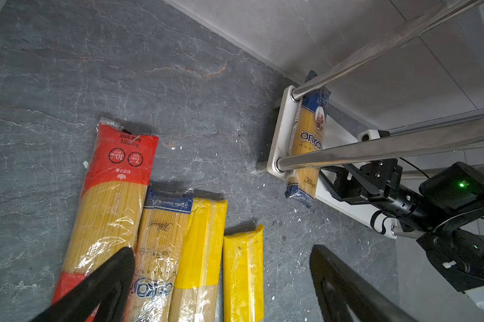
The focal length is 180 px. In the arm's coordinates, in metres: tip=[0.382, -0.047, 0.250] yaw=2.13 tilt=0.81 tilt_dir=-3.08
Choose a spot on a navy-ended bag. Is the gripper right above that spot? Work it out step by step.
Navy-ended bag: at (307, 141)
Going straight down, the gripper lands at: (158, 220)
Gap right in the picture ≈ 0.256 m
Gap up in the picture ≈ 0.131 m
Picture right, in the arm's axes = (cos(yaw), sin(yaw)) = (cos(2.13), sin(2.13)) = (-0.531, 0.848)
Picture up, in the arm's axes = (-sin(yaw), cos(yaw)) = (-0.848, -0.531)
Move = gap right × picture right + gap up × picture up = 0.256 × (-0.531, 0.848) + 0.131 × (-0.848, -0.531) = (-0.247, 0.148) m
Goal = tip + move = (0.382, -0.047) + (-0.247, 0.148) = (0.135, 0.101) m
Distance to move = √((-0.247)² + 0.148²) = 0.288 m
Lined up (within 0.02 m)? 0.288 ≥ 0.02, so no
